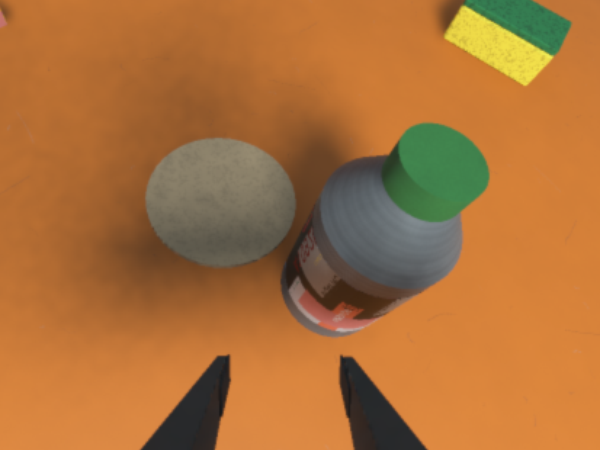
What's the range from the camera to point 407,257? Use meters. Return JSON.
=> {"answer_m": 0.133}
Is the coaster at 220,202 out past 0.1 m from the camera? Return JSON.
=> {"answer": true}
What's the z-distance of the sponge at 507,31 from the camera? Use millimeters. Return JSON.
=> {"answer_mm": 335}
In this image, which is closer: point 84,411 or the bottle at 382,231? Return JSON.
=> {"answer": "bottle at 382,231"}
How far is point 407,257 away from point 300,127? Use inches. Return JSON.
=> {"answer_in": 6.7}
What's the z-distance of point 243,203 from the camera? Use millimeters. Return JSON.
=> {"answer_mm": 233}
